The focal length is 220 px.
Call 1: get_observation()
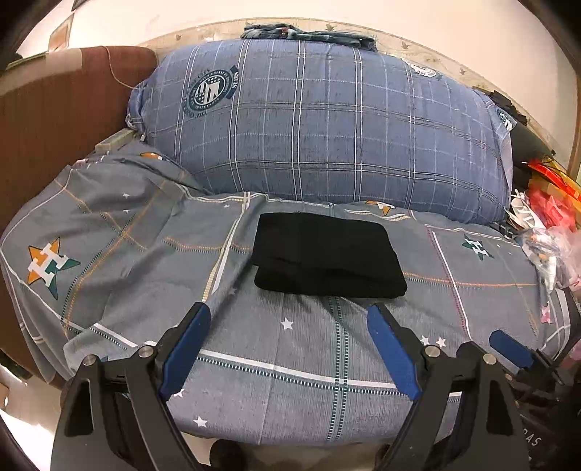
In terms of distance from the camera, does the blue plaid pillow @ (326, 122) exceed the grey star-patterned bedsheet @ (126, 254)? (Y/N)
Y
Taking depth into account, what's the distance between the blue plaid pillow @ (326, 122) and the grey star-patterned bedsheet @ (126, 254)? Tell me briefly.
Just about 20.7 inches.
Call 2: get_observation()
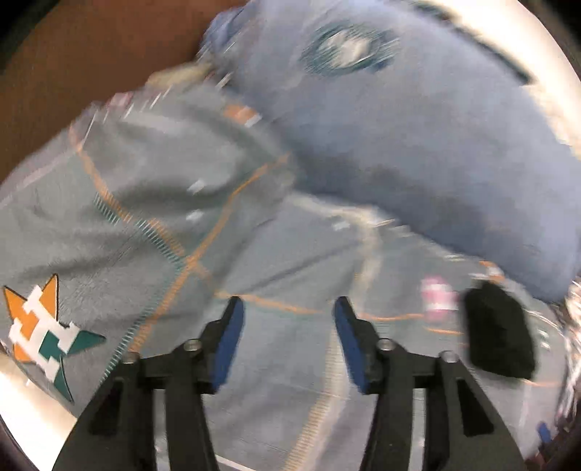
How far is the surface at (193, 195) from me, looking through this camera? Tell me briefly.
Close to 8.5 inches.
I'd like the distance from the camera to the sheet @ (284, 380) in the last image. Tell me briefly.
It's 7.3 inches away.
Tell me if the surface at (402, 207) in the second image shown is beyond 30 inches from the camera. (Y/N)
N
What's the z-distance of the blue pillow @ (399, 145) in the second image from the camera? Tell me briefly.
Approximately 13.1 inches.
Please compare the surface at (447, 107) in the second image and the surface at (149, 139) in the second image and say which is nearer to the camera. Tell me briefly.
The surface at (149, 139) in the second image.
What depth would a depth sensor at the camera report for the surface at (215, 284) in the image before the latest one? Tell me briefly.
Approximately 12.1 inches.
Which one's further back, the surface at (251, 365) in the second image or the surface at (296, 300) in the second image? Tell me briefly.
That's the surface at (296, 300) in the second image.
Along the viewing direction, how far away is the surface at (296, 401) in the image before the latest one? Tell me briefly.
It's 8.0 inches away.
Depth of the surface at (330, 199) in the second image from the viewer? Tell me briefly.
It's about 16.1 inches away.
